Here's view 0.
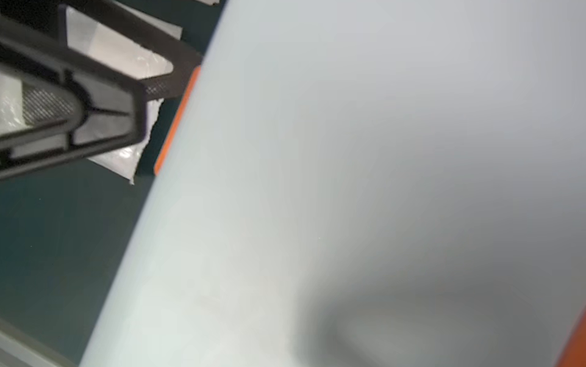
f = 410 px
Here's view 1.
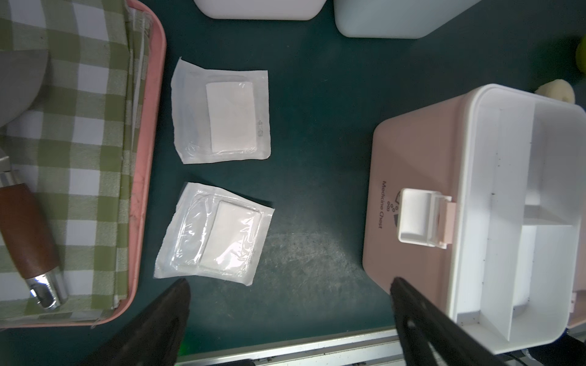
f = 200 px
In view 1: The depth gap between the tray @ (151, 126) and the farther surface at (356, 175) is 7.2 centimeters.
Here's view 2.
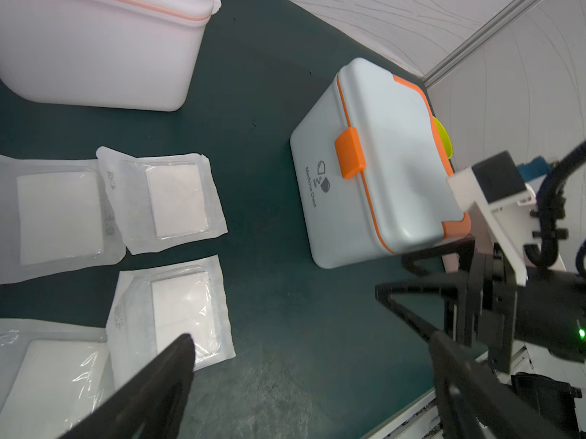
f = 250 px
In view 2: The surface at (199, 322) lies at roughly 25.4 centimeters from the camera.
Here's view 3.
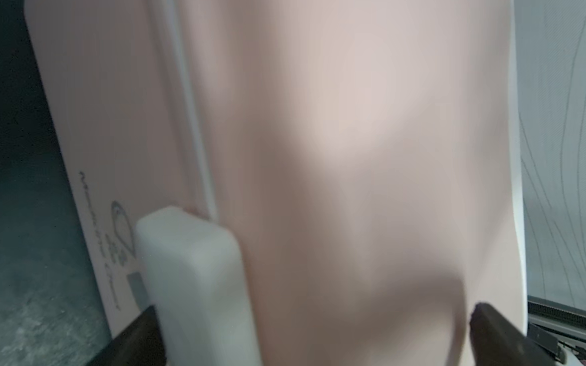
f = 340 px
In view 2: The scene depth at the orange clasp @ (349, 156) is 26.2 centimeters.
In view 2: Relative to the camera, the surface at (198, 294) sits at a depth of 26.2 centimeters.
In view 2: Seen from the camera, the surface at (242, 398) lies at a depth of 25.6 centimeters.
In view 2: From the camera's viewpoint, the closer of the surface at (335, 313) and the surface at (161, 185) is the surface at (161, 185).
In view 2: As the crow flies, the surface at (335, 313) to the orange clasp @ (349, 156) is 19.9 centimeters.
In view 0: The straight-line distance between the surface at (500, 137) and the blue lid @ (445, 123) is 1.5 centimeters.
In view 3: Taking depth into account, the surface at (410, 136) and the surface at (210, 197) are 4.5 centimeters apart.
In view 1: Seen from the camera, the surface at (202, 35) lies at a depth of 22.9 centimeters.
